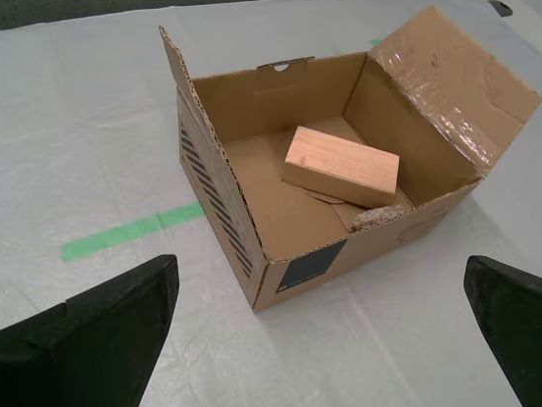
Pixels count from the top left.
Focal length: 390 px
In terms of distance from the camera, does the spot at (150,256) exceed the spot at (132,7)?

Nope.

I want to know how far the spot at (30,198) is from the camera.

Somewhere near 392 mm.

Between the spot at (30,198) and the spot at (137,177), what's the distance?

Straight line: 104 mm.

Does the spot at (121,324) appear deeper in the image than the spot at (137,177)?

Nope.

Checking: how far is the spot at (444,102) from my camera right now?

384 mm.

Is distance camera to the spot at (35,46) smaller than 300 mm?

Nope.

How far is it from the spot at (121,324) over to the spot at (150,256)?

The distance is about 313 mm.

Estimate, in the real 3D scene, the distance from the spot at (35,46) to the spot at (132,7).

My estimate is 234 mm.

